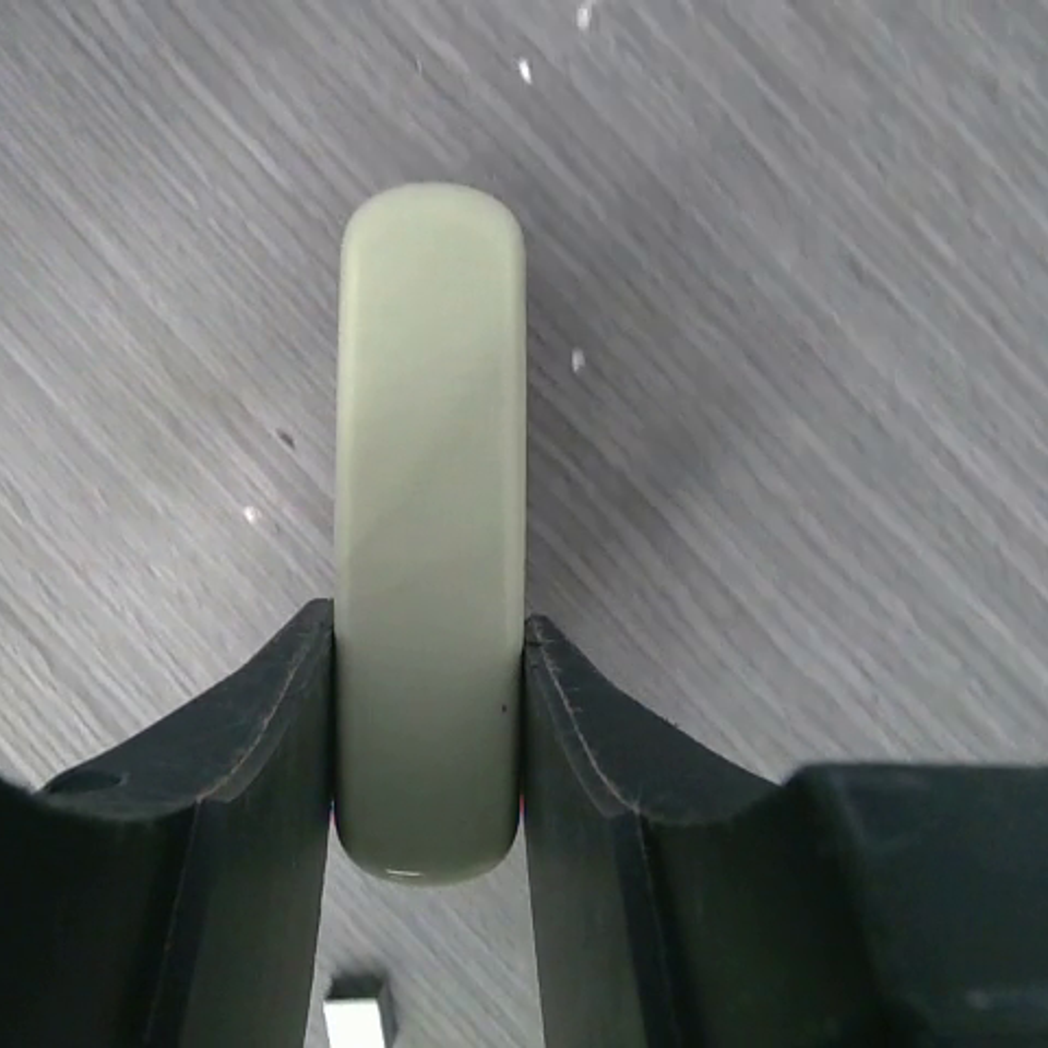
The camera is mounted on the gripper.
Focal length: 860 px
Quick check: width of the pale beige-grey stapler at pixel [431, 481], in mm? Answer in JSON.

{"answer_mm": 27}

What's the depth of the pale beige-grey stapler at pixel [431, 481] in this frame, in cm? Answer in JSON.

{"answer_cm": 12.2}

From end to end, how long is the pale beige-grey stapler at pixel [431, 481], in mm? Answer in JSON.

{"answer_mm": 100}

